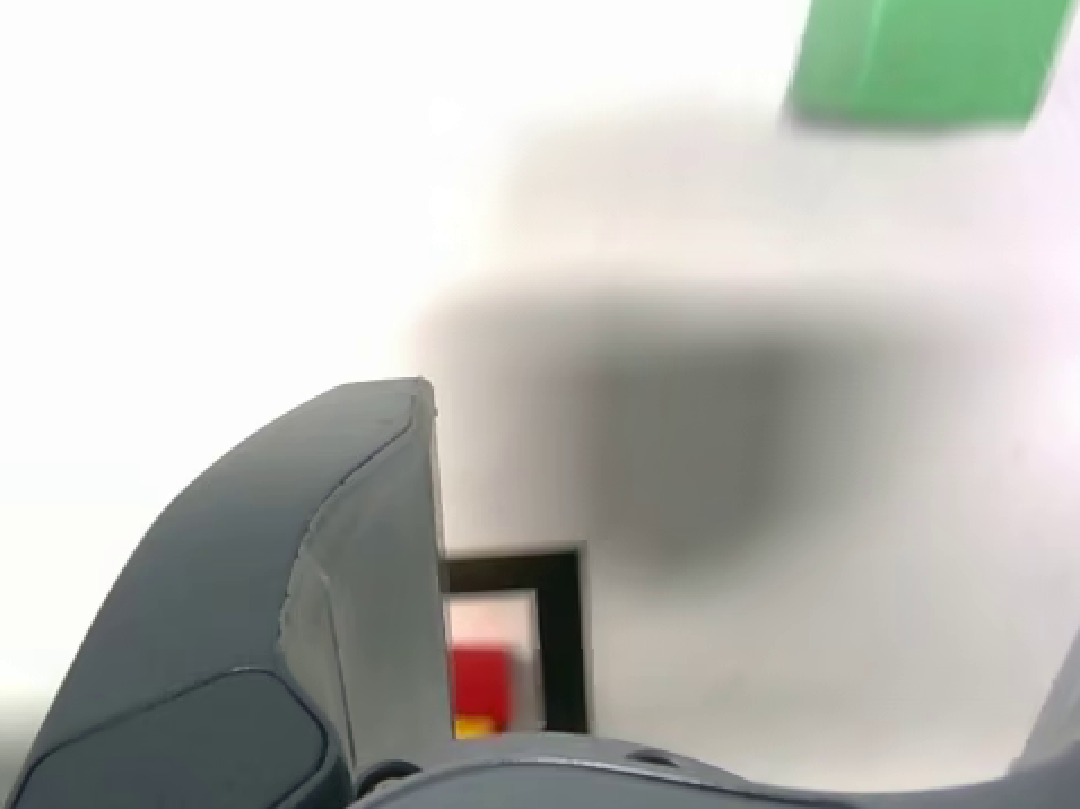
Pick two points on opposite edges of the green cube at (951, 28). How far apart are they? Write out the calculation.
Real size ≈ 5.2 cm
Opposite edges: (805, 28), (1067, 28)
Size in the image = 1067 − 805 = 262 px
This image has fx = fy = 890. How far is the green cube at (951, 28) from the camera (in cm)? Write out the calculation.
Depth = focal length × real size ÷ size in the image = 890 × 5.2 ÷ 262 = 17.7 cm
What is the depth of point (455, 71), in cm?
22.0
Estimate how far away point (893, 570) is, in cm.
28.1
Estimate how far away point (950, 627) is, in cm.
29.0
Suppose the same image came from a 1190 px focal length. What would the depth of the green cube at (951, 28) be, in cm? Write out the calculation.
Depth = focal length × real size ÷ size in the image = 1190 × 5.2 ÷ 262 = 23.6 cm
